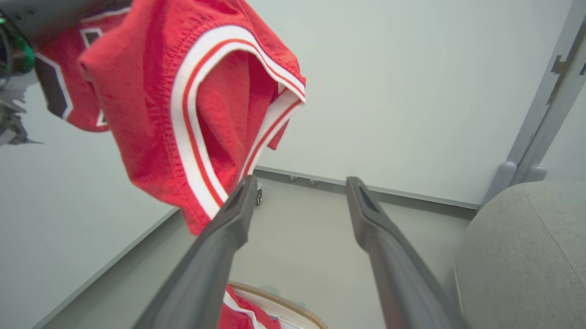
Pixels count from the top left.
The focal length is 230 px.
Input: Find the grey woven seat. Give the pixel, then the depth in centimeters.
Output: x=522, y=255, 29 cm
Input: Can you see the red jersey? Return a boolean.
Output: true
